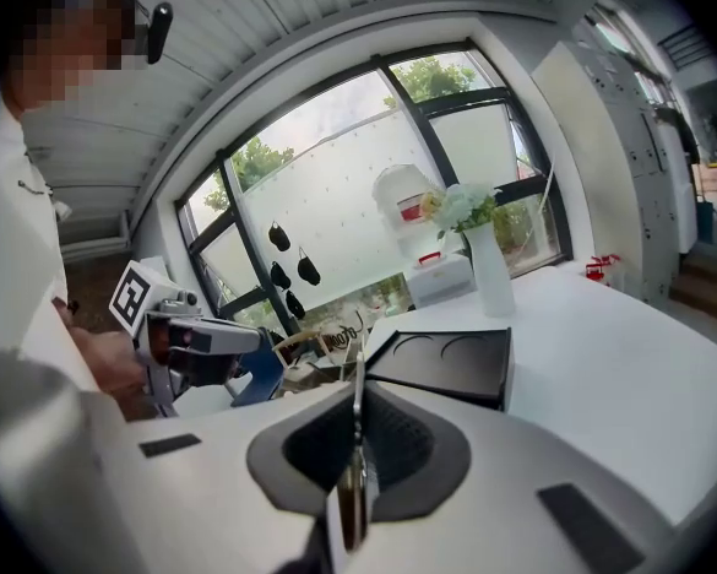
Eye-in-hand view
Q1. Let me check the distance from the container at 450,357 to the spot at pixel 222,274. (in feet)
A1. Roughly 7.6 ft.

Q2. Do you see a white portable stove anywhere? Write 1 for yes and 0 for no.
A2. 0

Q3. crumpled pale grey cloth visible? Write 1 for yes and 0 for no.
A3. 0

